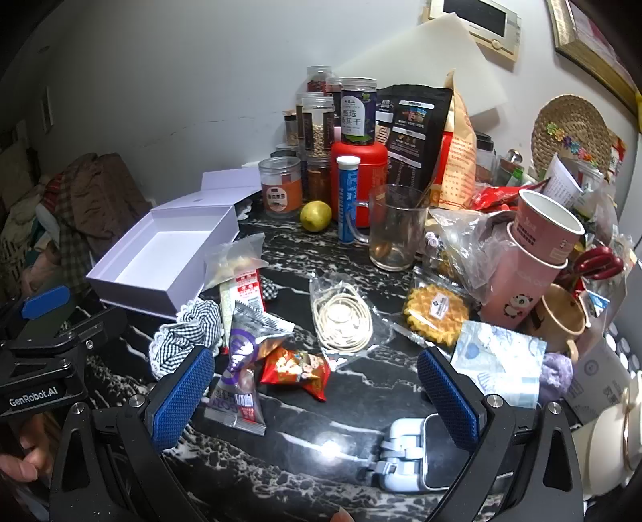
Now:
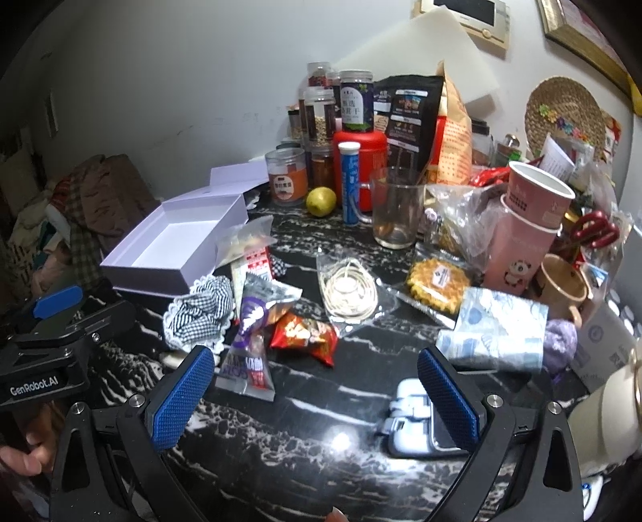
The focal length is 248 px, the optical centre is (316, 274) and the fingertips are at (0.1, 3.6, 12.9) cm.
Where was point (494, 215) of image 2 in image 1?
[500, 247]
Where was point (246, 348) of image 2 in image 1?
[235, 385]
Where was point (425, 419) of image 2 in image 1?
[417, 460]
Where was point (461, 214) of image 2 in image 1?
[465, 244]
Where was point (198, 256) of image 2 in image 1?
[186, 274]
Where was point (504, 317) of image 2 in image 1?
[502, 353]
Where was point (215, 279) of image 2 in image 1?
[203, 303]
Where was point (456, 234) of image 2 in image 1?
[458, 264]
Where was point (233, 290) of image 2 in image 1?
[222, 315]
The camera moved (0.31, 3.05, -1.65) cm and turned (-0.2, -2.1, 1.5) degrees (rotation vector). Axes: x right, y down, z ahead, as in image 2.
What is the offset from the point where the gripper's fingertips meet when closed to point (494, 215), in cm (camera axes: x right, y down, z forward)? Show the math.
Same point in image 1: (500, 247)
Lens distortion: too large to triangulate
Depth by eye ≈ 21.3 cm
Right of the camera ≈ 19.4 cm
Down from the camera ≈ -6.4 cm
From the fingertips = (right, down, depth) - fingertips = (19.4, -6.4, 21.3) - (0.1, 3.6, 12.9) = (19.3, -10.0, 8.4) cm
Between the fingers? no
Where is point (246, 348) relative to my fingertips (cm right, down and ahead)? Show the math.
Same point in image 1: (235, 385)
Lens distortion: too large to triangulate
Depth by eye ≈ 21.4 cm
Right of the camera ≈ -6.5 cm
Down from the camera ≈ 6.8 cm
From the fingertips = (right, down, depth) - fingertips = (-6.5, 6.8, 21.4) - (0.1, 3.6, 12.9) = (-6.6, 3.2, 8.5) cm
Between the fingers? no
